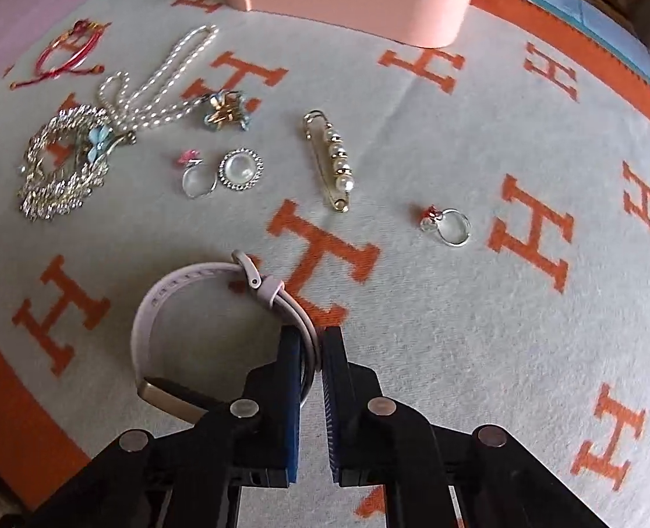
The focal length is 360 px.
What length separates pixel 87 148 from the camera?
0.497 ft

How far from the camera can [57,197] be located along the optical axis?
14.9 cm

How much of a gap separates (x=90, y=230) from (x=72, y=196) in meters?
0.03

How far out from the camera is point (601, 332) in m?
0.14

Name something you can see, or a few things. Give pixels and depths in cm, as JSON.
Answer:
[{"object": "pale watch", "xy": [187, 294], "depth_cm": 13.7}, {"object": "pearl pin", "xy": [333, 160], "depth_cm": 15.5}]

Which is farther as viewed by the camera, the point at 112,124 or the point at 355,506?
the point at 112,124

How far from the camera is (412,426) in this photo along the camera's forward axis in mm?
72

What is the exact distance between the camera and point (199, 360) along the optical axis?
0.424 feet

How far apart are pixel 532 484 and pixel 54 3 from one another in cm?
52.9

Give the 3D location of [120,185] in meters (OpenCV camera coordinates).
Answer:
(-0.101, -0.038, 0.153)

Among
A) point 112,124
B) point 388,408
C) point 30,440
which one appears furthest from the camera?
point 112,124

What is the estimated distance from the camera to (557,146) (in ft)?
0.56

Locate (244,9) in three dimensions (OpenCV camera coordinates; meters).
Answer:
(-0.054, -0.178, 0.199)

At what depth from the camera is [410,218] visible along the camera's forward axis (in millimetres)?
152

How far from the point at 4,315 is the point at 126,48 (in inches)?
7.59

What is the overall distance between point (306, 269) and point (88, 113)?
0.16 meters

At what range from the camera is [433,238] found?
149mm

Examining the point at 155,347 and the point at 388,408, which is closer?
the point at 388,408
